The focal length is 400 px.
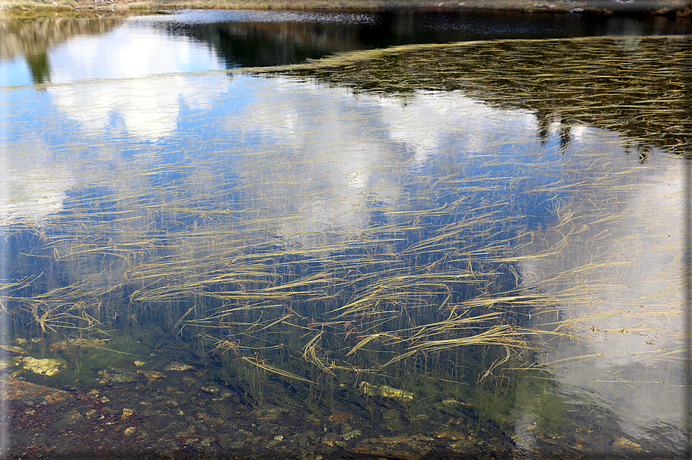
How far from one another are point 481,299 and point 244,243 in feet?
6.98

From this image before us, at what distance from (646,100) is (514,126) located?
3508 millimetres

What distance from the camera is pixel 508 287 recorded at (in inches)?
123

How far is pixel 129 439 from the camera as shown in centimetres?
201

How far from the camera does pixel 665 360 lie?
248cm

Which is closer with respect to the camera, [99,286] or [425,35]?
[99,286]

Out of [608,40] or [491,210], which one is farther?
[608,40]

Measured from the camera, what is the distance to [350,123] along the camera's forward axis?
711 cm

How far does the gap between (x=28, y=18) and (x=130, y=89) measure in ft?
78.0

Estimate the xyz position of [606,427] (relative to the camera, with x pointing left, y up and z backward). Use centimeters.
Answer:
(-136, -103, -208)

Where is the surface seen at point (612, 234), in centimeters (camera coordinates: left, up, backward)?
(-253, -4, -380)

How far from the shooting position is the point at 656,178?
4.86 metres

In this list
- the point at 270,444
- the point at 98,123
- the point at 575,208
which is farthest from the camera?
the point at 98,123

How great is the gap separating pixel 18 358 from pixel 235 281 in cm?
143

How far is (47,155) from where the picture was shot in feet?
19.0

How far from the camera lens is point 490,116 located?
7434 mm

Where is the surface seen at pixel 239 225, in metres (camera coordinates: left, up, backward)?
(1.07, 0.04, -4.00)

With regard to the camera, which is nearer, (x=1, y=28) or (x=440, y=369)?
(x=440, y=369)

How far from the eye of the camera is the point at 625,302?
9.69ft

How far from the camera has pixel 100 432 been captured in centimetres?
204

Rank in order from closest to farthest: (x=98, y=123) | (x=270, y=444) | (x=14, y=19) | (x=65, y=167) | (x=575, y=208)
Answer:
(x=270, y=444), (x=575, y=208), (x=65, y=167), (x=98, y=123), (x=14, y=19)

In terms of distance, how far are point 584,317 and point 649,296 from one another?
63cm

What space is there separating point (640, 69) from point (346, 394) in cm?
1291
